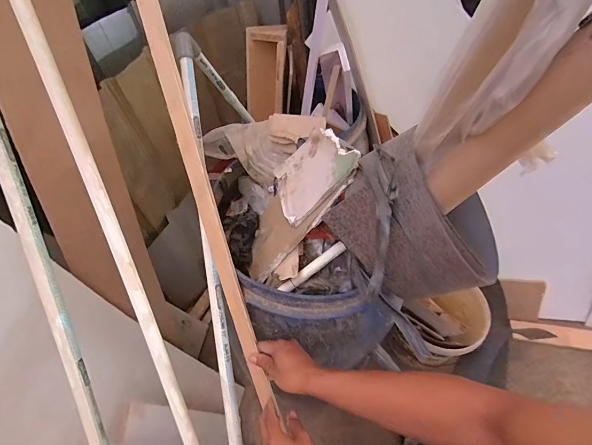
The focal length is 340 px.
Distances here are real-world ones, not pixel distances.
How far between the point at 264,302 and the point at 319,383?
154 mm

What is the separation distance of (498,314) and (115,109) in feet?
5.189

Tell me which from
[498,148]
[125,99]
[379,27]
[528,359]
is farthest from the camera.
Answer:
[528,359]

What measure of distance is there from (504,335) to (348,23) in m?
1.348

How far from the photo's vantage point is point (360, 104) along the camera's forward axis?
1113 mm

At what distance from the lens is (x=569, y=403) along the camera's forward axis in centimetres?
123.2

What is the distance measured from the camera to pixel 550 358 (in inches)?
52.20

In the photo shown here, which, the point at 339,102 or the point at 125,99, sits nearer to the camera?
the point at 125,99

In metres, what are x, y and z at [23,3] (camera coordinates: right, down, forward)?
(-0.333, -0.268, 0.411)

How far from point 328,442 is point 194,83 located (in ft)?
4.257

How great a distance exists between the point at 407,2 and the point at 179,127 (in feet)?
3.150

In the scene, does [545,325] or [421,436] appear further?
[545,325]

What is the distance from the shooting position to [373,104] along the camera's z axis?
1.273m

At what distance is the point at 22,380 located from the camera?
70.7cm

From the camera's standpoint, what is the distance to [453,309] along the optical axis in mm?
1275

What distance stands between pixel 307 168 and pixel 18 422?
0.790 metres

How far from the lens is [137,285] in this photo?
0.497 m

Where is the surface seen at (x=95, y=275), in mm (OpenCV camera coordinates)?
(-503, 134, 844)

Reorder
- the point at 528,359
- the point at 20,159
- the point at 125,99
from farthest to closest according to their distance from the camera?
the point at 528,359, the point at 125,99, the point at 20,159

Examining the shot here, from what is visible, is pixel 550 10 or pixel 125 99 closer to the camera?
pixel 550 10

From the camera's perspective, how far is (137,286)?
1.631 feet

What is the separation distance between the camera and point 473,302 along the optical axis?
4.011 feet

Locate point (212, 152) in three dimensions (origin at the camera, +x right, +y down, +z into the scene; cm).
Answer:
(-21.6, -18.1, 86.7)
